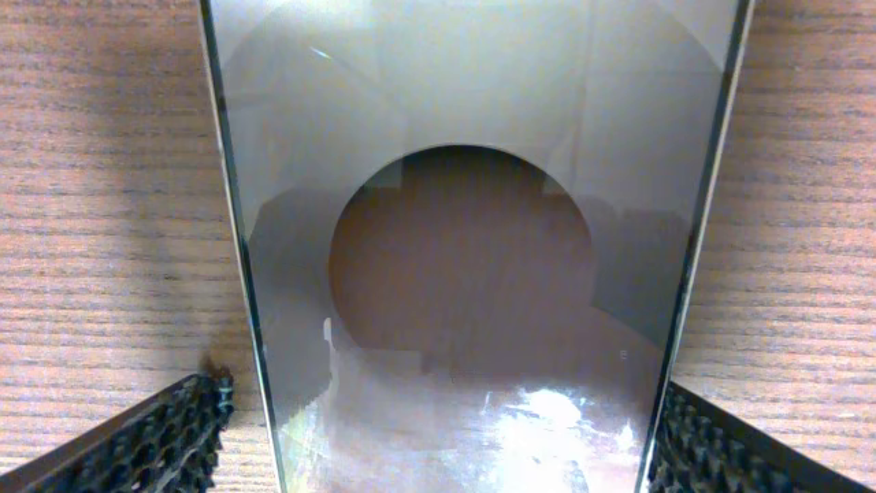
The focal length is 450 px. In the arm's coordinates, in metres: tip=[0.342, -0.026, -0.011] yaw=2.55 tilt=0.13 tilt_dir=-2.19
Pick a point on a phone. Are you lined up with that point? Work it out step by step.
Phone: at (470, 141)
Where the gripper would land: (437, 404)
Offset right in the image ≈ 0.005 m
Offset up in the image ≈ 0.055 m
Image right, in the arm's axes = (cos(yaw), sin(yaw)) = (cos(2.55), sin(2.55)) = (-0.830, 0.558)
Image up, in the arm's axes = (-sin(yaw), cos(yaw)) = (-0.558, -0.830)
Move = offset right × image right + offset up × image up = 0.005 × (-0.830, 0.558) + 0.055 × (-0.558, -0.830) = (-0.035, -0.043) m
Target = tip + move = (0.342, -0.026) + (-0.035, -0.043) = (0.307, -0.069) m
Length of the move = √((-0.035)² + (-0.043)²) = 0.055 m
Lined up (within 0.02 m)? 0.055 ≥ 0.02, so no
